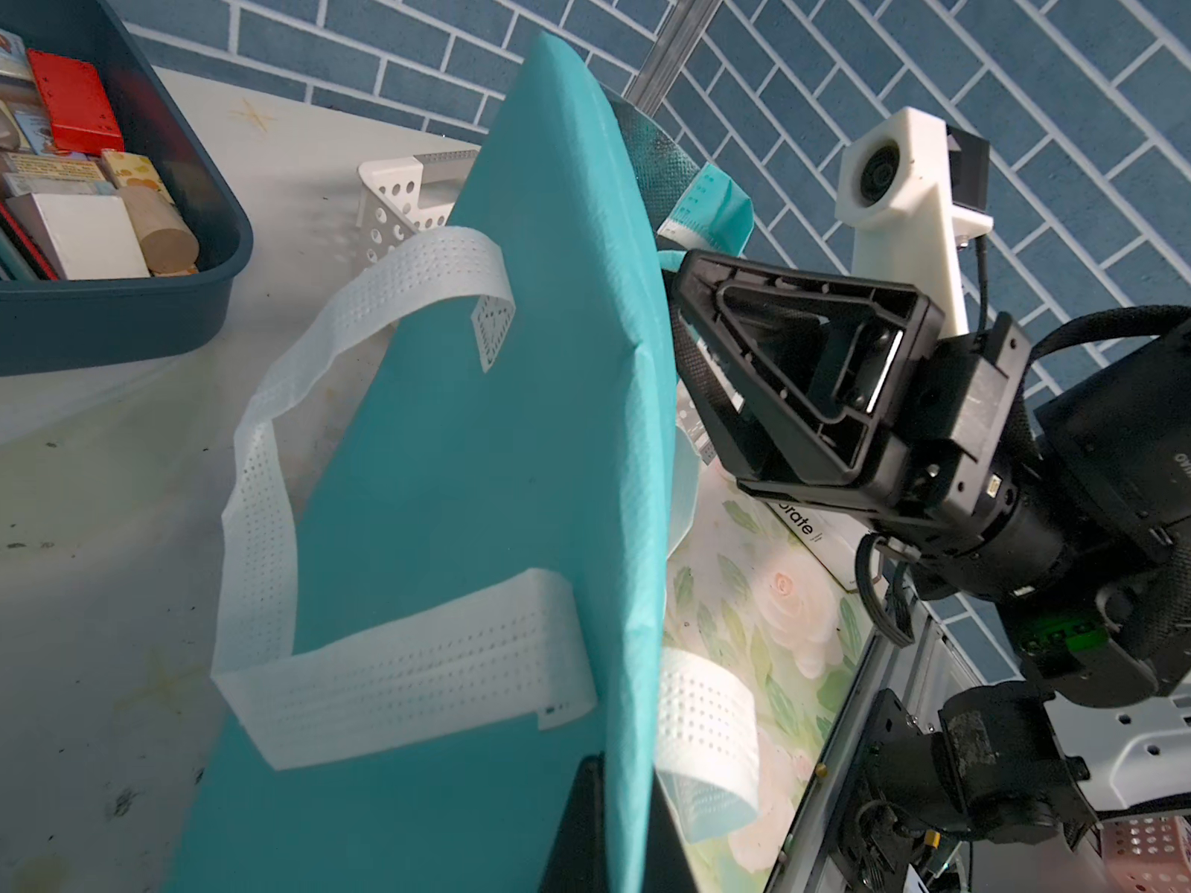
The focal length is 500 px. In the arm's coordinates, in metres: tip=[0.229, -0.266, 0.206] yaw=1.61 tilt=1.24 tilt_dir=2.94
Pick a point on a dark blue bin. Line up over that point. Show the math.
Dark blue bin: at (74, 324)
Where the gripper would land: (358, 855)
Offset right in the image ≈ -0.186 m
Offset up in the image ≈ 0.175 m
Image right, in the arm's axes = (cos(yaw), sin(yaw)) = (cos(1.61), sin(1.61)) = (-0.039, 0.999)
Image up, in the arm's axes = (-sin(yaw), cos(yaw)) = (-0.999, -0.039)
Move = offset right × image right + offset up × image up = -0.186 × (-0.039, 0.999) + 0.175 × (-0.999, -0.039) = (-0.168, -0.193) m
Target = tip + move = (0.229, -0.266) + (-0.168, -0.193) = (0.061, -0.459) m
Distance to move = √((-0.168)² + (-0.193)²) = 0.256 m
Lined up before the move (within 0.02 m)? 0.256 ≥ 0.02, so no
